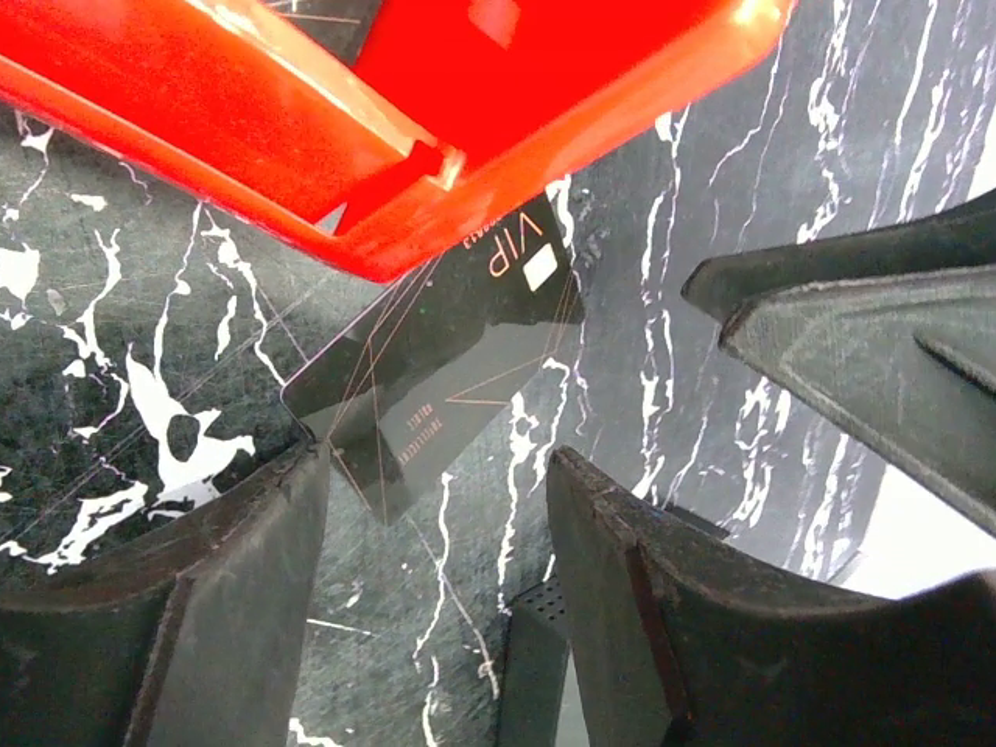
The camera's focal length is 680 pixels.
<question>How far forward must the end effector still travel before its fingertips come level with the card?</question>
<answer>2.1 cm</answer>
<question>What lateral correction lines the TCP up with the card?</question>
<answer>left: 0.6 cm</answer>
